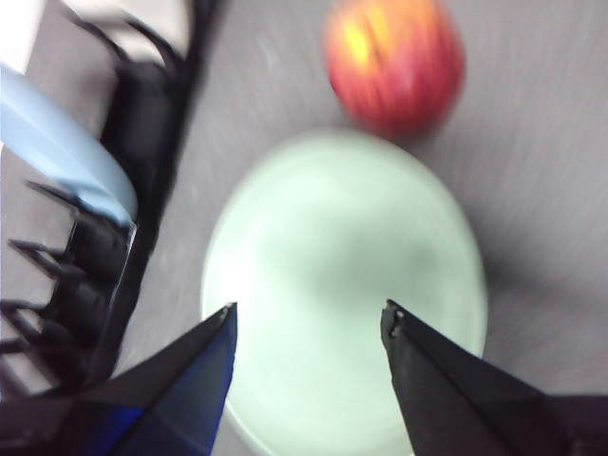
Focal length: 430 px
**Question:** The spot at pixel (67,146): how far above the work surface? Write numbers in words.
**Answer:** Eleven centimetres

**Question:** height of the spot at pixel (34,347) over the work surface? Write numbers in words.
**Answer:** Five centimetres

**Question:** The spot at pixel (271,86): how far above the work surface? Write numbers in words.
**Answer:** Zero centimetres

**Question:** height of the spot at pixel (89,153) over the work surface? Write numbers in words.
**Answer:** Ten centimetres

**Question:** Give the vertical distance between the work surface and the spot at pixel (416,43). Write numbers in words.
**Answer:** Six centimetres

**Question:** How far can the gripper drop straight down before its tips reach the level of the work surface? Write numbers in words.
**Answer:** Fourteen centimetres

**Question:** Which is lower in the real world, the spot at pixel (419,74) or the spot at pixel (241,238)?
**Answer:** The spot at pixel (241,238)

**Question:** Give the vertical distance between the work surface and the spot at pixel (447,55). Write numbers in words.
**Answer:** Four centimetres

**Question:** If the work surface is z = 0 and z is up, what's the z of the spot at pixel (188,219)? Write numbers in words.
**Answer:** Zero centimetres

